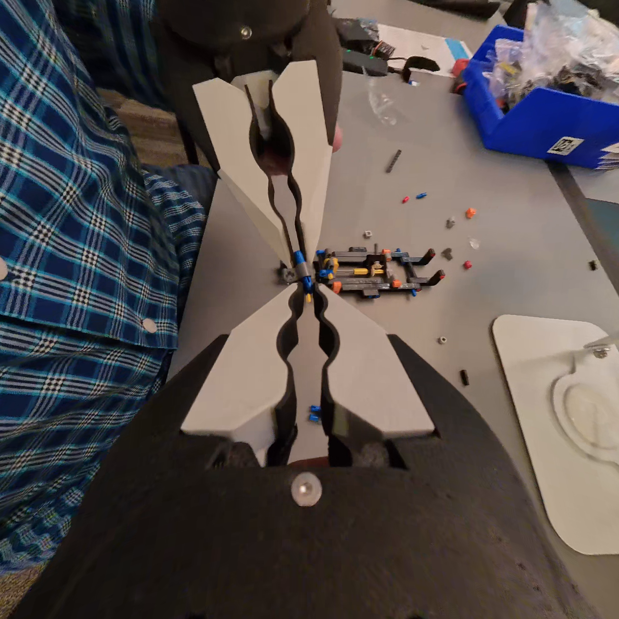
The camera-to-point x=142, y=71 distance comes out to 20.5 centimetres.
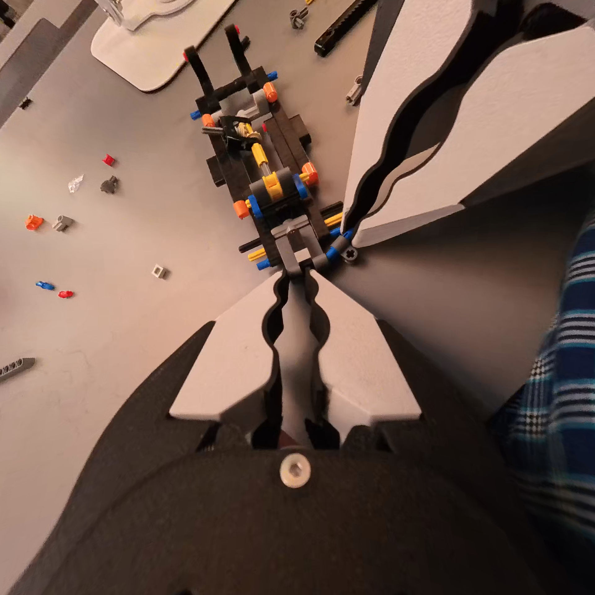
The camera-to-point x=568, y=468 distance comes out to 7.1 centimetres.
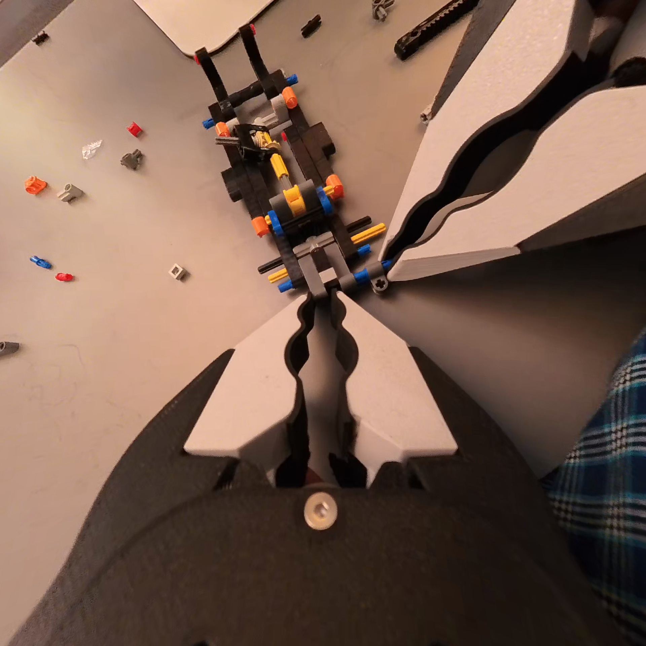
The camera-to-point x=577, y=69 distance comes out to 7.6 centimetres.
